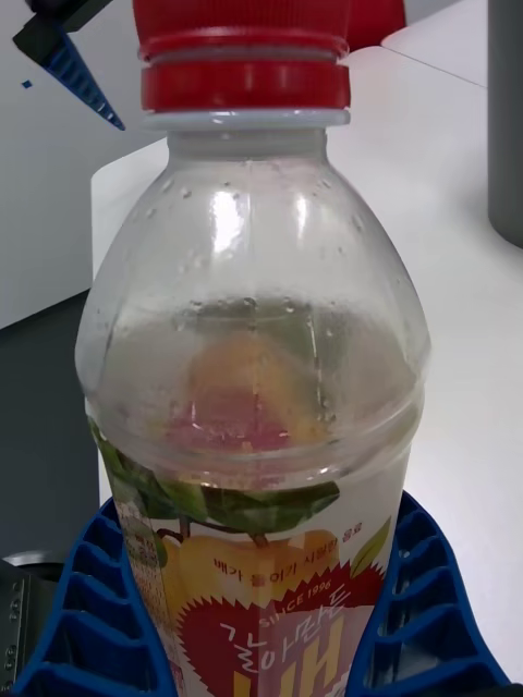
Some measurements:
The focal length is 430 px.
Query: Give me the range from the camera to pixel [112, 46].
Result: 1.22 m
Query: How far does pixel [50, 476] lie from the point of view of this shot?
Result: 1.34 m
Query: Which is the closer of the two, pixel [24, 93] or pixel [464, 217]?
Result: pixel [464, 217]
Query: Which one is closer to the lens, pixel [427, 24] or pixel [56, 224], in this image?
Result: pixel [427, 24]
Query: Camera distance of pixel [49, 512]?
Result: 1.26 m
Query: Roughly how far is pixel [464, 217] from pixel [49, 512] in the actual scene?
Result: 1.32 m
